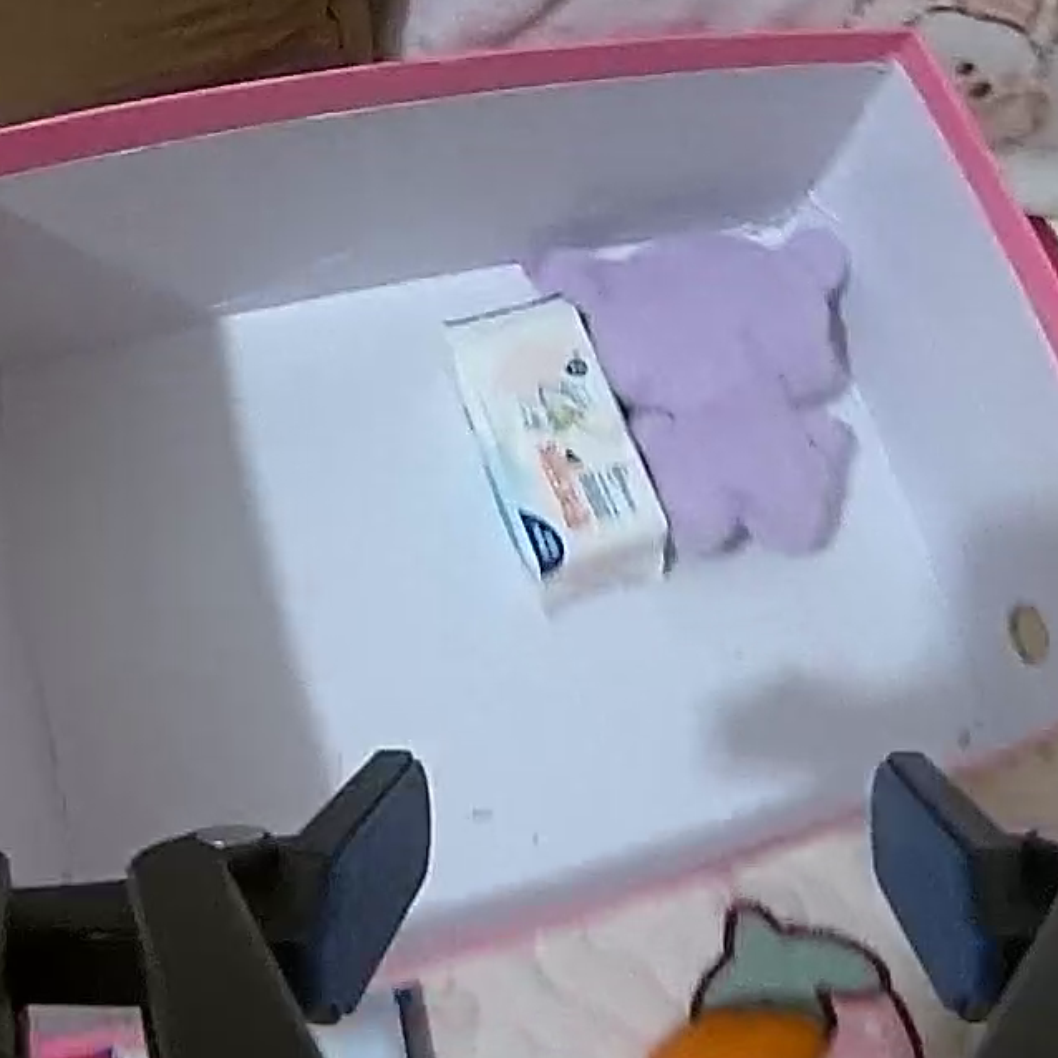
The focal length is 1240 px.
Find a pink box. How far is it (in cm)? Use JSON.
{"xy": [214, 562], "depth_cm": 33.4}
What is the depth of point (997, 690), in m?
0.369
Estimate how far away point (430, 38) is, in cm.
37.6
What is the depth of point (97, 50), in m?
0.299
